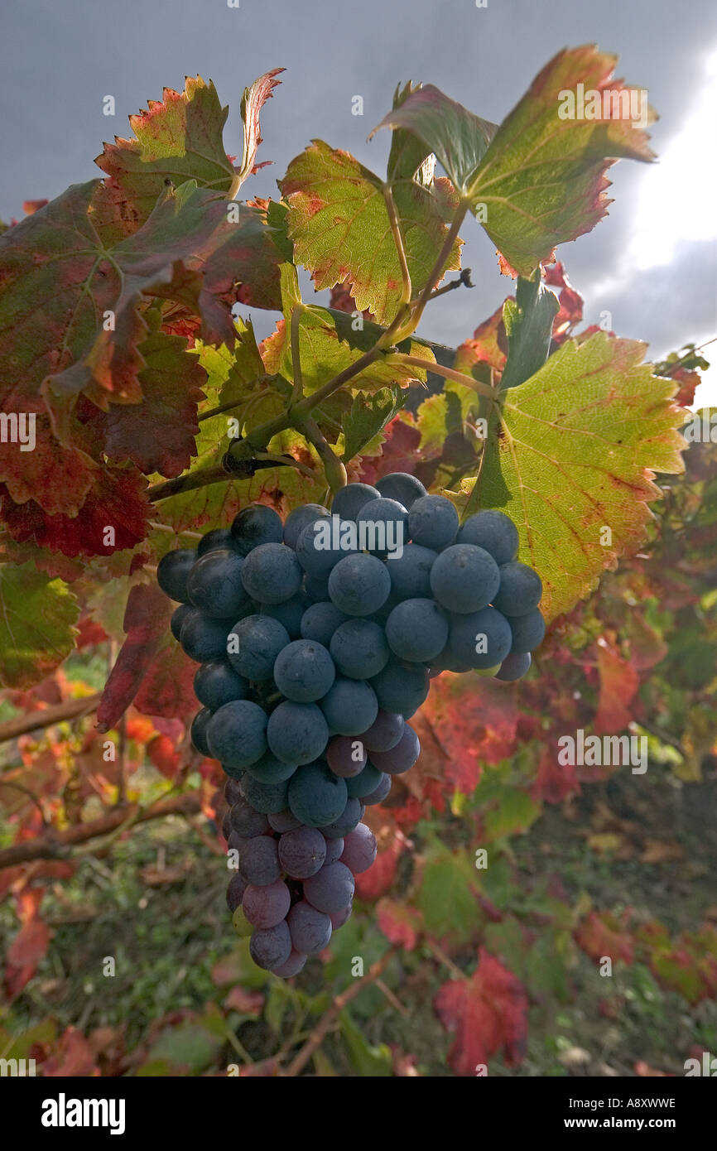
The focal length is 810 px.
> Before the grasp: does the blue grape located at <465, 578> fit within a 3cm grip aperture?
Yes.
> Before the grasp: does the single grape located at <238, 734> fit within a 3cm grip aperture?
Yes.
> Before the grasp: does the grape bunch fit within a 4cm grip aperture?
No.
> How long is the grape bunch physically in cm? A rough figure will do.
Approximately 13cm.
> Taking depth into account, what's the distance between the red-tinged leaf located at <133, 652> and the green leaf located at <580, 463> in cm? A rough figure will do.
Approximately 17cm.
